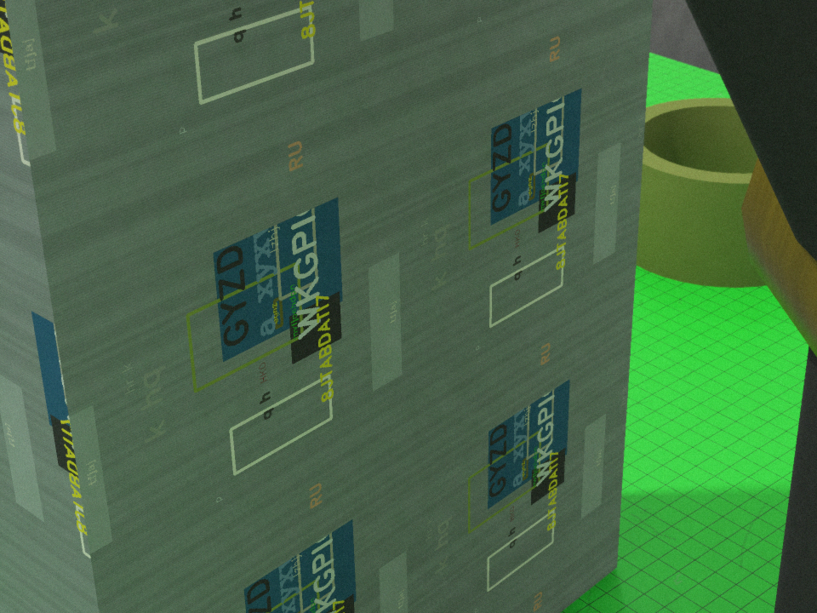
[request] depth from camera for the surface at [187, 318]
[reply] Roughly 0.293 meters.
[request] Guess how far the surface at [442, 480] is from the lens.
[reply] I'd say 0.378 meters.
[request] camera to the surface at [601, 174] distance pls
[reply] 0.387 meters.
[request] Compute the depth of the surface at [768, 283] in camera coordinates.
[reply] Looks like 0.287 meters.
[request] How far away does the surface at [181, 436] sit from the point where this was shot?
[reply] Maybe 0.302 meters.
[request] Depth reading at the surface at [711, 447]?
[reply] Maybe 0.525 meters.
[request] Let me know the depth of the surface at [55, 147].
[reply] Estimated at 0.256 meters.
